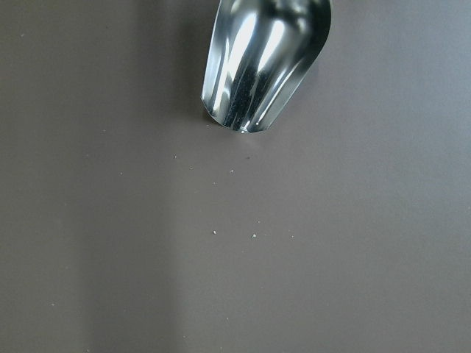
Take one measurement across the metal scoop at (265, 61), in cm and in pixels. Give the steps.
Physical size ≈ 8.9 cm
Opposite edges: (209, 51), (307, 70)
Size in the image = √((307 - 209)² + (70 - 51)²) = 100 px
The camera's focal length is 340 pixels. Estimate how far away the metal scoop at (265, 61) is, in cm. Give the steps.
Depth = focal length · physical size / size in the image = 340 · 8.9 / 100 = 30.3 cm
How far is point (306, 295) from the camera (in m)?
0.345
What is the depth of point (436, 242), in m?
0.349
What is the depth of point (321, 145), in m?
0.338
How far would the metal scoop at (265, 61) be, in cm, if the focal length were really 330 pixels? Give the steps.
Depth = focal length · physical size / size in the image = 330 · 8.9 / 100 = 29.4 cm
